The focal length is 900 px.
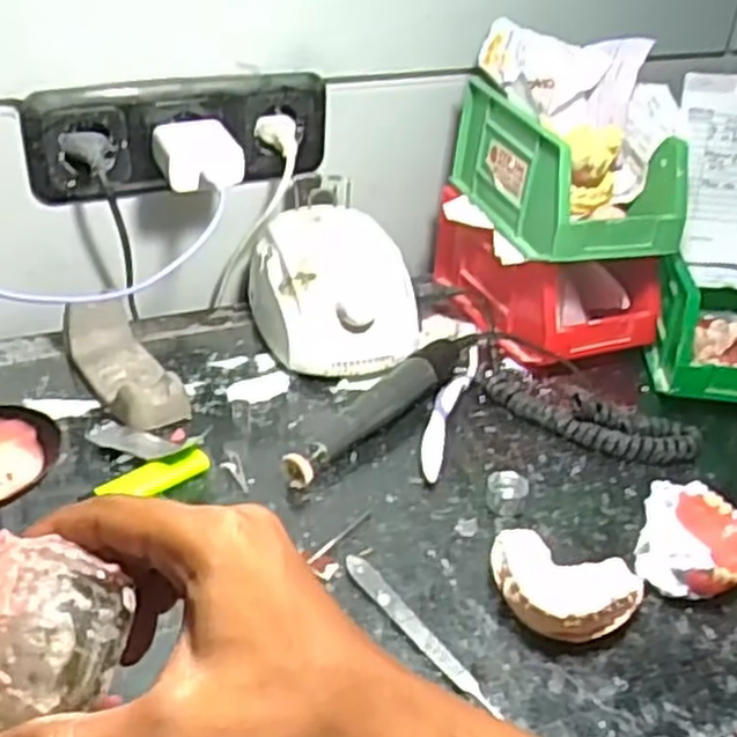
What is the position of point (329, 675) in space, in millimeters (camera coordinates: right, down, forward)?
(-13, 100, 293)

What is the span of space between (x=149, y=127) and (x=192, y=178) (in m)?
0.061

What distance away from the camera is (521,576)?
0.454 m

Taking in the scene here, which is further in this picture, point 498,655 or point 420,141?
point 420,141

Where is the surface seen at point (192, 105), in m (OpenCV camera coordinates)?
(-0.126, -0.189, 0.644)

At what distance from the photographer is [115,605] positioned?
0.301 metres

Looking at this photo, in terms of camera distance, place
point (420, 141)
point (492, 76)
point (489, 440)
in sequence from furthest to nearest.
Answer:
1. point (420, 141)
2. point (492, 76)
3. point (489, 440)

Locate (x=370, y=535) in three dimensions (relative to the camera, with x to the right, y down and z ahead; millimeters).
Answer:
(1, 95, 512)

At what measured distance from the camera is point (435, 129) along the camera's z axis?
729mm

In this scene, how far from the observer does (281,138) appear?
664 mm

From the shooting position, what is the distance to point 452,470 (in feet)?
1.835

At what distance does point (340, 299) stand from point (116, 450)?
18.0 centimetres

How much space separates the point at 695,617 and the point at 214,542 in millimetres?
293

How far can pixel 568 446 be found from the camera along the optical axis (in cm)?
58.9

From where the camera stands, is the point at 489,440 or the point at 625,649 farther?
the point at 489,440

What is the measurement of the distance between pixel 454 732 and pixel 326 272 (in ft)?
1.231

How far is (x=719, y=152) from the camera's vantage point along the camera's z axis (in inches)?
26.91

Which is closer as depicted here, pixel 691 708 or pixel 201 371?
pixel 691 708

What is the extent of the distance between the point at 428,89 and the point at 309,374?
25.8 centimetres

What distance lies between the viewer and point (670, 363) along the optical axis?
0.626 meters

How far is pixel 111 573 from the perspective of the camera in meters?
0.312

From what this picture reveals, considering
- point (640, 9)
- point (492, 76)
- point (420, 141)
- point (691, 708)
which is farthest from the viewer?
point (640, 9)

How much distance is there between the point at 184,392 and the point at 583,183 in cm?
30.4
